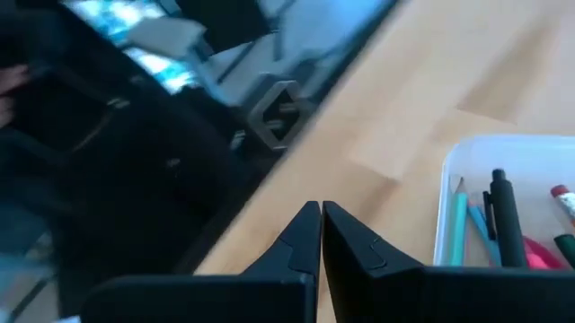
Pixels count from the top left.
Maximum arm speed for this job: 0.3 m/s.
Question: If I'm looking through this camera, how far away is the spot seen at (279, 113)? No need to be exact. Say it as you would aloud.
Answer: twenty-three centimetres

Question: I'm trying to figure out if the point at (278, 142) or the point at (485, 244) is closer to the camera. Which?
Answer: the point at (485, 244)

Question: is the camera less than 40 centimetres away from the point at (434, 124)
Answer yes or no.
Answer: yes

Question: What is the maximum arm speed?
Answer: The maximum arm speed is 0.3 m/s.

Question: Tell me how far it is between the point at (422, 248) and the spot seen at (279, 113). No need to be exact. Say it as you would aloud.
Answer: fourteen centimetres

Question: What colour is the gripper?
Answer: The gripper is black.

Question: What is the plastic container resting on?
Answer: The plastic container is resting on a wooden tabletop.

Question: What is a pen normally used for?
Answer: Writing or drawing

